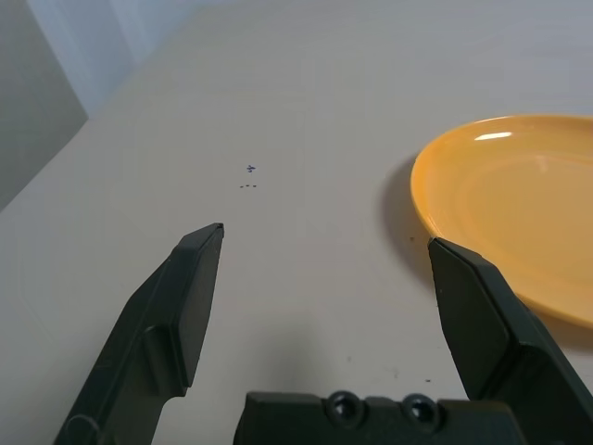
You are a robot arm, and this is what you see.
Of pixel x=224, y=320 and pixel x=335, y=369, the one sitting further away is pixel x=224, y=320.
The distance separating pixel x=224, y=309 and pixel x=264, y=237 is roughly 62 millimetres.
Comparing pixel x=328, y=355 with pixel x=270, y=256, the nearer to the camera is pixel x=328, y=355.
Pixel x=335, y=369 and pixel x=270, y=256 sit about 91 millimetres from each other.
